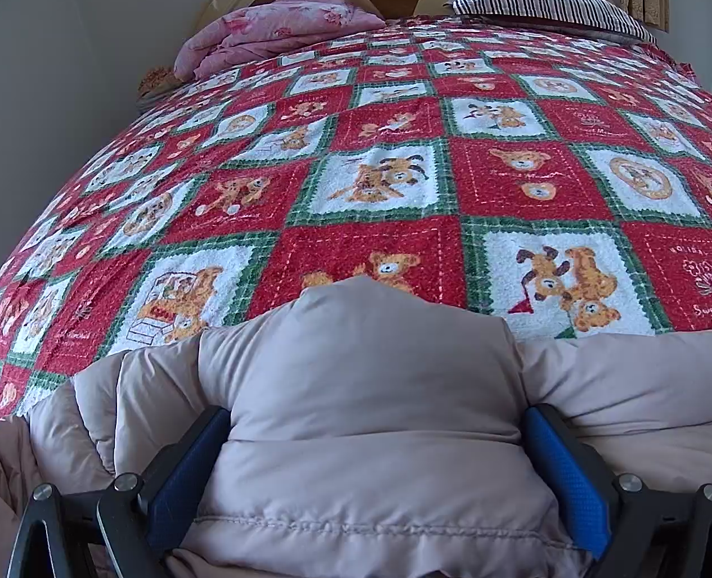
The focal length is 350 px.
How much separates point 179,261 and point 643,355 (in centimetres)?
22.1

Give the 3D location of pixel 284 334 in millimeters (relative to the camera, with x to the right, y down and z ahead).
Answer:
(-20, 12, 93)

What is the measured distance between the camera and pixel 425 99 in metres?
0.290

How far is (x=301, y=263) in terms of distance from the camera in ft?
0.521

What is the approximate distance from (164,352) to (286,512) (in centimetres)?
7.3

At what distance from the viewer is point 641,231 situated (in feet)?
0.450

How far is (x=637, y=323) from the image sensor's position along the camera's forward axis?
4.20 inches

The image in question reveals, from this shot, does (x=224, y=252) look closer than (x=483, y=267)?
No

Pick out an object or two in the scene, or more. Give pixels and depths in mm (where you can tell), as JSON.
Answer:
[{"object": "teddy-bear bedspread", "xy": [381, 117], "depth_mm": 270}, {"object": "pink folded quilt", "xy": [282, 28], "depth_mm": 699}, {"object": "striped pillow", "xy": [539, 5]}]

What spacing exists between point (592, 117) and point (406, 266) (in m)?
0.258

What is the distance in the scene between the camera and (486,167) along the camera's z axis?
0.631 feet

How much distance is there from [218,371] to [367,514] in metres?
0.064

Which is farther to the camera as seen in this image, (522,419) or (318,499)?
(522,419)

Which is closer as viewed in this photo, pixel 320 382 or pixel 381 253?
pixel 320 382

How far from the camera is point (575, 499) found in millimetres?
58

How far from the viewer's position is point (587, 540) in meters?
0.048

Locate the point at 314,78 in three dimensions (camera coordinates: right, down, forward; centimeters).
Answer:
(-6.0, -29.0, 41.4)

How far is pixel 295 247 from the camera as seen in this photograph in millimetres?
167
